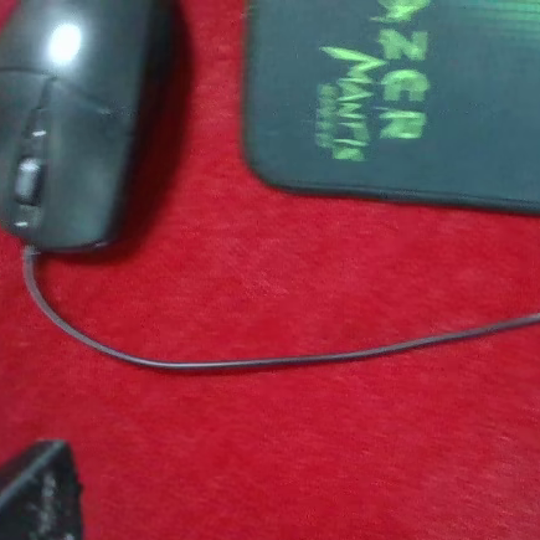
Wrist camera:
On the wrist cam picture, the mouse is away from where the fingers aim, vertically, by 4.8 cm up.
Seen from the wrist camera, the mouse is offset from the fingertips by 9.1 cm left.
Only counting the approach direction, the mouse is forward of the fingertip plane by 16.4 cm.
